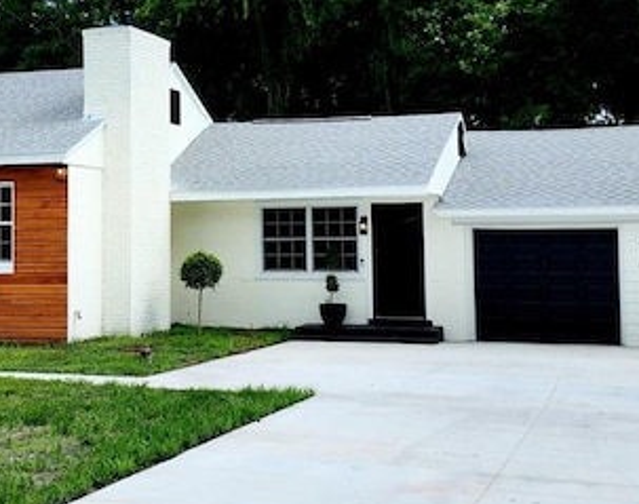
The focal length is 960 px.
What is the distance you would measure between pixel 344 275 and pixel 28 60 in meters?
15.1

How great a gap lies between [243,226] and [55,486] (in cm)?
1253

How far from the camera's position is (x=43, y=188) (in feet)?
48.5

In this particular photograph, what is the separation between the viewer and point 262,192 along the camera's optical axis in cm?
1724

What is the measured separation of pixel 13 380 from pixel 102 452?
4.16m

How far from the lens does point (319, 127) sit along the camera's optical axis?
20301 mm

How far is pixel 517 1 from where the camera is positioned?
26.5 m

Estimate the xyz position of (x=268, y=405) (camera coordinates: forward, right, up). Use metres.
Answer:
(8.87, -0.47, -1.44)

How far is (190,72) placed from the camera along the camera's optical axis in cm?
2799

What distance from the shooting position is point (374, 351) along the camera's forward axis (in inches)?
582

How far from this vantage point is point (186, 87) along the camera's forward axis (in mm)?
19461

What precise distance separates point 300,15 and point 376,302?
1098 cm

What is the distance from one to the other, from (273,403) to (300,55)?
18701mm

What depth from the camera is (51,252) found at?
1469 cm

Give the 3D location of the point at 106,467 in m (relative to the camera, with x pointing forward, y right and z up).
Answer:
(6.21, -1.42, -1.44)

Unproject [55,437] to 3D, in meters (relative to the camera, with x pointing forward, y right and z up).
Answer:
(7.35, -2.09, -1.47)

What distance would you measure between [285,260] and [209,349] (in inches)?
164

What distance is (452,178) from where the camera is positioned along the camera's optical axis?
18.2m
